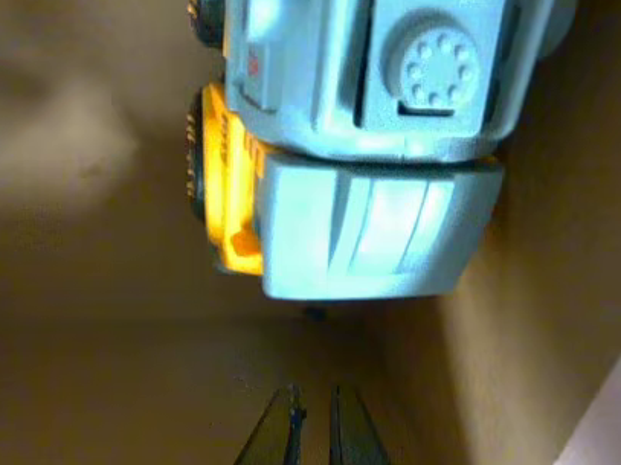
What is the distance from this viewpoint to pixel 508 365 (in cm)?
10.1

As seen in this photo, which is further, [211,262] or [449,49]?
[211,262]

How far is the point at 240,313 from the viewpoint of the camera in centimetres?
17.2

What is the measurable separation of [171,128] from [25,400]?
0.291 ft

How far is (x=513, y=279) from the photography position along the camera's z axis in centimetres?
10.0

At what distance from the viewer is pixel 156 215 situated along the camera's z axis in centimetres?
14.8

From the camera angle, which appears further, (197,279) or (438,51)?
(197,279)

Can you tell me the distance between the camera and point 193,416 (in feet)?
0.476

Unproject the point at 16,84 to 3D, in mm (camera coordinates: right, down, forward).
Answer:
(-74, -37, 122)

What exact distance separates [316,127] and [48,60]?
89 mm

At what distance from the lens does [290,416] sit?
79 mm

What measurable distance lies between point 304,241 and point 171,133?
7.4 cm

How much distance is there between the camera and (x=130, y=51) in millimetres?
122

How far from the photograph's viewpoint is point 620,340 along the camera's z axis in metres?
0.075

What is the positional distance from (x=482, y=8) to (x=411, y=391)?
113 millimetres

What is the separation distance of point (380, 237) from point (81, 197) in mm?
99

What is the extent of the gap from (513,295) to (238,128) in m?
0.063

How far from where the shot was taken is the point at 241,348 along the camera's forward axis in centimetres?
16.5

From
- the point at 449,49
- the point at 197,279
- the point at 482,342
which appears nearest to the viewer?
the point at 449,49

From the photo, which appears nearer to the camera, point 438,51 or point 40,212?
point 438,51

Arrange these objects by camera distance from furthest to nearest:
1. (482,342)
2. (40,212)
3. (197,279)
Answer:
(197,279) > (40,212) > (482,342)

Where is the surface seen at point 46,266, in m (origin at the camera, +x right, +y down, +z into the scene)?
(-0.081, 0.010, 0.149)

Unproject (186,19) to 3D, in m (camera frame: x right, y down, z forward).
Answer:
(-0.031, -0.053, 0.121)
